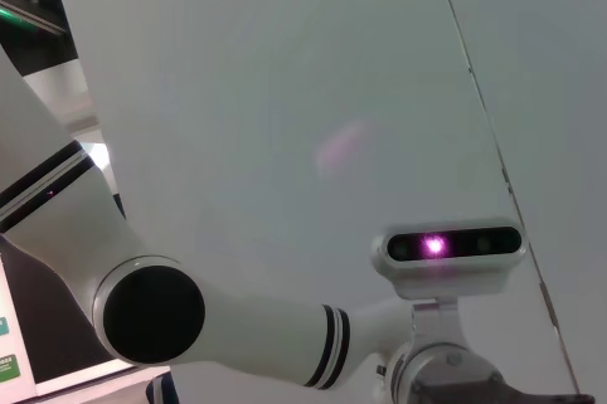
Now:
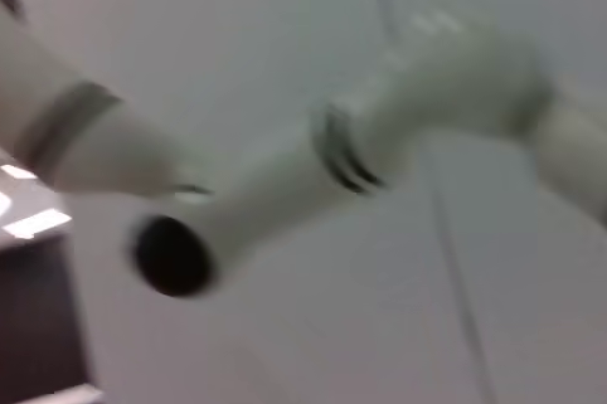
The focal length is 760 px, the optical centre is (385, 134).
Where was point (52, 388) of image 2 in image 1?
hidden
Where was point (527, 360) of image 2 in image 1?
[601, 335]
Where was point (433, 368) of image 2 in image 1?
[499, 343]
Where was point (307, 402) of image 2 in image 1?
[368, 378]
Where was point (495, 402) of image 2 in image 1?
[567, 379]
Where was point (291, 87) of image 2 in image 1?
[337, 49]
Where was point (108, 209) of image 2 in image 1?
[158, 185]
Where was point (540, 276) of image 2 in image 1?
out of view
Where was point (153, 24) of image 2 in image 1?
out of view
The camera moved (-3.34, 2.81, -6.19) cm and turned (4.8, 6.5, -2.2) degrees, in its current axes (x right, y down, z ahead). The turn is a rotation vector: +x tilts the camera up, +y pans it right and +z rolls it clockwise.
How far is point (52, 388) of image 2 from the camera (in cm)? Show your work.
Same point in image 1: hidden, so can't triangulate
Depth ≈ 306.3 cm
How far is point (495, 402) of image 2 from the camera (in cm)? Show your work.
Same point in image 1: (567, 379)
Lens distortion: small
Without the rotation = (567, 379) rotated by (-4.8, -6.5, 2.2) degrees = (471, 451)
Disparity in y = 451 - 402 = 49 px
Pixels from centre = 451 - 134 = 317 px
Depth = (focal length · move down - pixels from centre · move ahead) / disparity = (760 · 2.81 - 317 · (-6.19)) / 49 = (2135.6 - (-1962.23)) / 49 = 4097.83 / 49 = 83.6 cm
